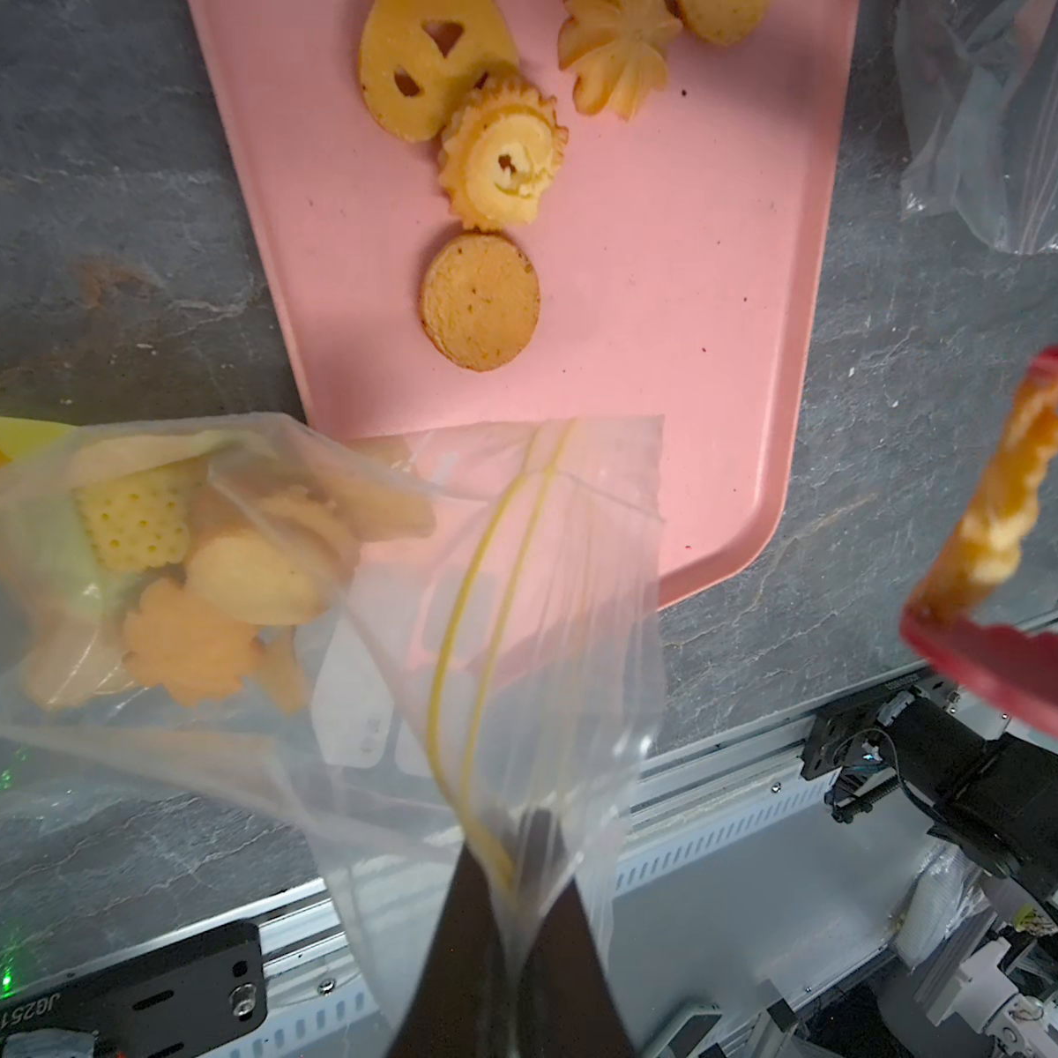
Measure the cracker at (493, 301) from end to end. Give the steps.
Real span ~ 4.2 cm
Edge pixels: (420, 301), (540, 301)
Apparent span = 540 - 420 = 120 px
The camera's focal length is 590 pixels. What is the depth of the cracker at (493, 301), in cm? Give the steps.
Distance = focal length * real span / apparent span = 590 * 4.2 / 120 = 20.6 cm
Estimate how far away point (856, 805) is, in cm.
54.8
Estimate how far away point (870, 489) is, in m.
0.368
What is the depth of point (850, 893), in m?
0.689
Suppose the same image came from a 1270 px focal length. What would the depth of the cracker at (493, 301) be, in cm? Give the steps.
Distance = focal length * real span / apparent span = 1270 * 4.2 / 120 = 44.5 cm
